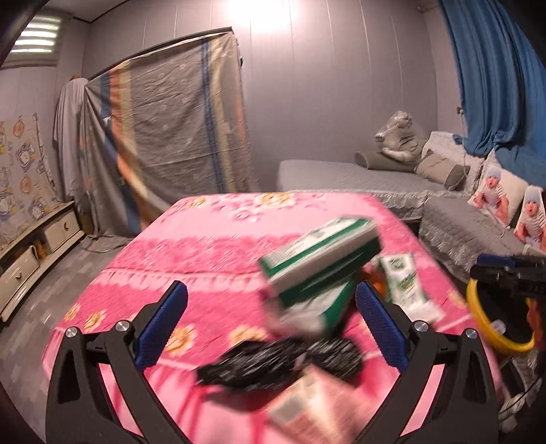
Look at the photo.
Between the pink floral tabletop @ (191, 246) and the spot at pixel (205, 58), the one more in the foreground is the pink floral tabletop @ (191, 246).
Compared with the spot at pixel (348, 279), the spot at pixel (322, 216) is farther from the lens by 30.1 centimetres.
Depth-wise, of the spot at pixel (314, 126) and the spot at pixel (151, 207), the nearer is the spot at pixel (151, 207).
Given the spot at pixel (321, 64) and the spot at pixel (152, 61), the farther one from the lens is the spot at pixel (321, 64).
